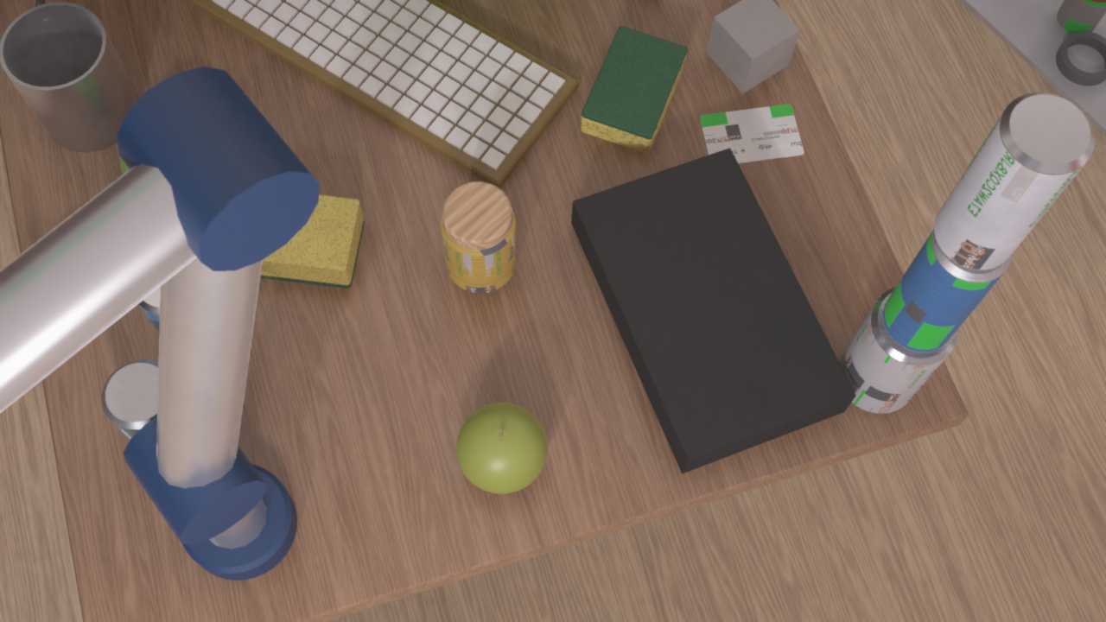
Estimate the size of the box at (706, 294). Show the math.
Physical size ≈ 24.7 cm
Edges: (653, 174), (771, 439)
Apparent size = √((771 − 653)² + (439 − 174)²) = 290 px
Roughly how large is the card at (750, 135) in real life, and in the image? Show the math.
Physical size ≈ 8.5 cm
Edges: (705, 141), (797, 129)
Apparent size = √((797 − 705)² + (141 − 129)²) = 93 px
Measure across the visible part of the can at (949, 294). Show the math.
Physical size ≈ 5.1 cm
Edges: (908, 267), (972, 309)
Apparent size = √((972 − 908)² + (309 − 267)²) = 77 px
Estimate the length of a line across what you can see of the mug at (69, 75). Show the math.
Physical size ≈ 8.7 cm
Edges: (27, 104), (113, 46)
Apparent size = √((113 − 27)² + (104 − 46)²) = 104 px
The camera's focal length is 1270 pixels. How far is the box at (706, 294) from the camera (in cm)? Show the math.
Depth = focal length × physical size / apparent size = 1270 × 24.7 / 290 = 108.2 cm
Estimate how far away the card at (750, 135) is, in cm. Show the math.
Depth = focal length × physical size / apparent size = 1270 × 8.5 / 93 = 116.1 cm
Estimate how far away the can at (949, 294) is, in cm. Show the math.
Depth = focal length × physical size / apparent size = 1270 × 5.1 / 77 = 84.1 cm
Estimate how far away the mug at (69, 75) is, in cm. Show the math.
Depth = focal length × physical size / apparent size = 1270 × 8.7 / 104 = 106.2 cm
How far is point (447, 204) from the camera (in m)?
1.01
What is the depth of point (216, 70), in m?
0.60
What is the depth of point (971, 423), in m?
2.01
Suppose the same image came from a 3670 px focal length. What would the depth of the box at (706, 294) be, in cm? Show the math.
Depth = focal length × physical size / apparent size = 3670 × 24.7 / 290 = 312.6 cm
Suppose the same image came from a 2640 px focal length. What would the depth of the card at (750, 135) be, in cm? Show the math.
Depth = focal length × physical size / apparent size = 2640 × 8.5 / 93 = 241.3 cm
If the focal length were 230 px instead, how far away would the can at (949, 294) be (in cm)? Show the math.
Depth = focal length × physical size / apparent size = 230 × 5.1 / 77 = 15.2 cm
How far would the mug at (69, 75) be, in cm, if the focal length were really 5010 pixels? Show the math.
Depth = focal length × physical size / apparent size = 5010 × 8.7 / 104 = 419.1 cm
